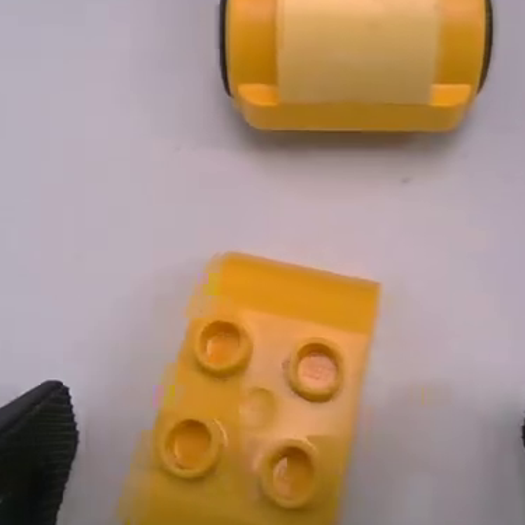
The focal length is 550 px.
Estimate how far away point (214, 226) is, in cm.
12.7
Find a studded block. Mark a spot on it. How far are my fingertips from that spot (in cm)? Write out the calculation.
Where the fingertips would meet: pixel (301, 409), depth ≈ 9.5 cm
Studded block: pixel (259, 417), depth ≈ 8.5 cm
Ahead = object depth − fingertip depth = 8.5 − 9.5 = -1.0 cm
Right of the fingertips ≈ -0.7 cm
Down from the fingertips ≈ -0.2 cm
Total distance = √(ahead² + right² + down²) = √((-1.0)² + (-0.7)² + (-0.2)²) = 1.2 cm
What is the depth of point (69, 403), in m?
0.093
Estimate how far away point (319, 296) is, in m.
0.095
